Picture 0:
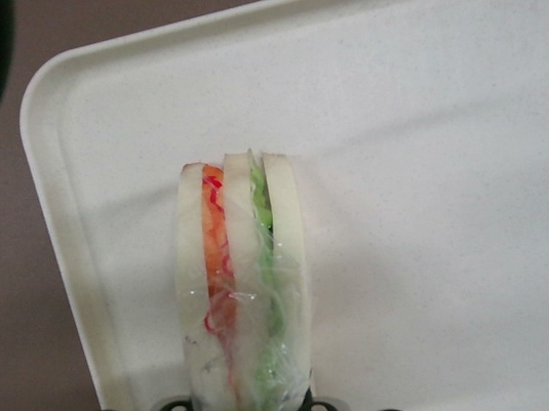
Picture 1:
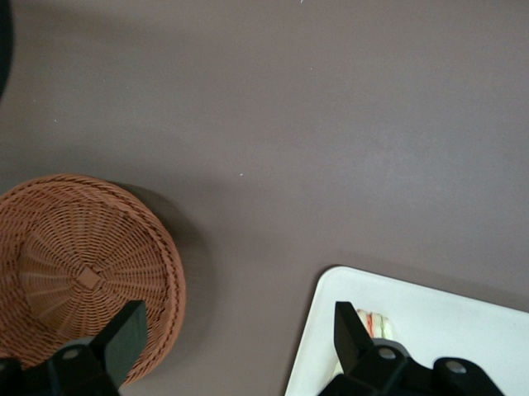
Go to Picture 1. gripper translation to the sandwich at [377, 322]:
169 mm right, then 164 mm down, then 262 mm forward
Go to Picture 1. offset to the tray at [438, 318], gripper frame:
254 mm right, then 156 mm down, then 260 mm forward
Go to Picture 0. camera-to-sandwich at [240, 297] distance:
122 mm
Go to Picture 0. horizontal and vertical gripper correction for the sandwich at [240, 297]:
3 mm left, then 45 mm up
